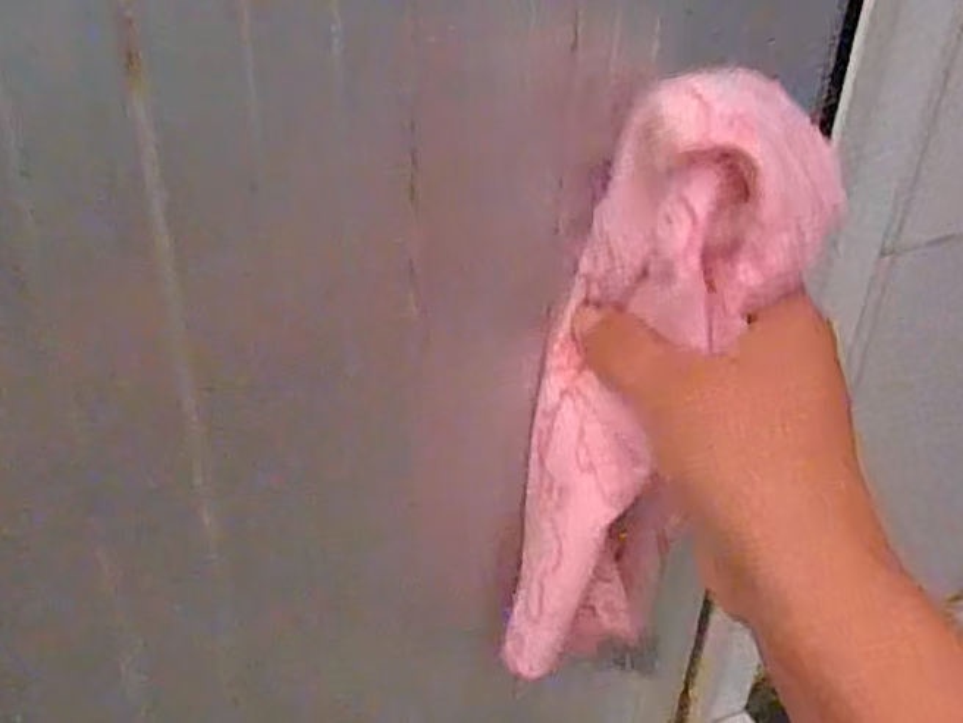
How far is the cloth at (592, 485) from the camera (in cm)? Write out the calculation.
Edges: (779, 84), (507, 666)
Real size ≈ 21.1 cm
Size in the image = √((779 - 507)² + (666 - 84)²) = 642 px
Focal length ≈ 950 px
Distance from the camera = focal length · real size / size in the image = 950 · 21.1 / 642 = 31.2 cm
